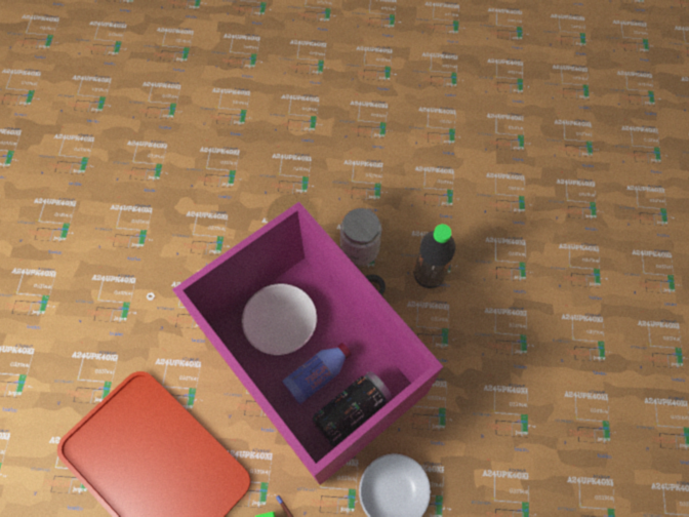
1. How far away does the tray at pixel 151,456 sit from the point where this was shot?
The estimated depth of the tray at pixel 151,456 from the camera is 1.21 metres.
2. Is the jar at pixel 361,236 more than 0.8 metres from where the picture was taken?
yes
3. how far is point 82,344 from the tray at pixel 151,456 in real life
The tray at pixel 151,456 and point 82,344 sit about 0.26 metres from each other.
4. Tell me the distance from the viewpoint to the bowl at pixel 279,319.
The distance between the lens and the bowl at pixel 279,319 is 1.30 metres.
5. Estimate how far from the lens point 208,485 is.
The distance from the camera to point 208,485 is 1.19 metres.
